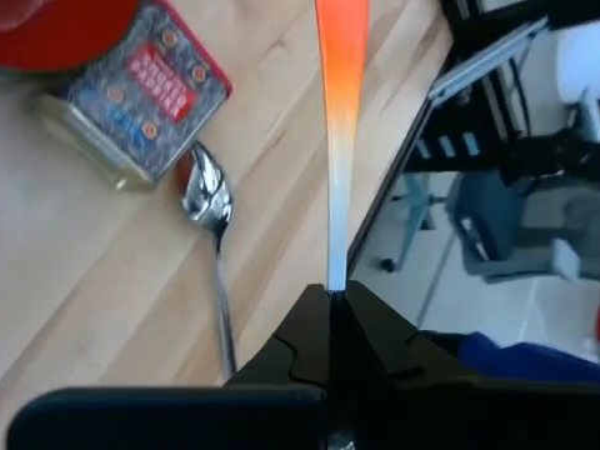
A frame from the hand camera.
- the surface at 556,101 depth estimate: 3708 millimetres
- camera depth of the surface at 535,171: 652 millimetres
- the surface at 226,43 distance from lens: 284 millimetres
